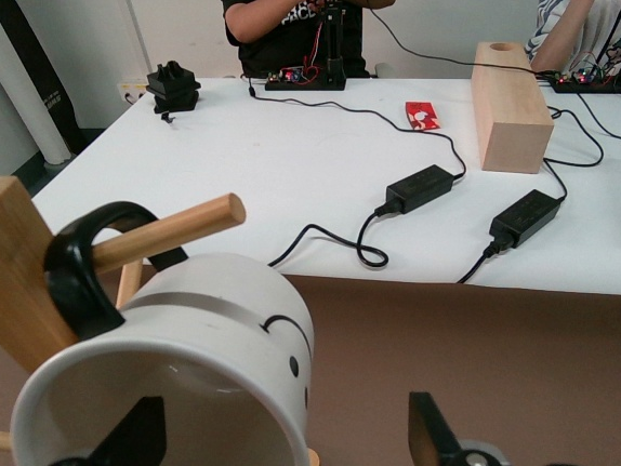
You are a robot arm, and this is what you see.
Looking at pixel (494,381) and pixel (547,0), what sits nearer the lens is pixel (494,381).
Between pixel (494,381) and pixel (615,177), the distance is 49.2 cm.
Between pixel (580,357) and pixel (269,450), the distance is 41.3 cm.
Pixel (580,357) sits 44.0 cm from the camera.
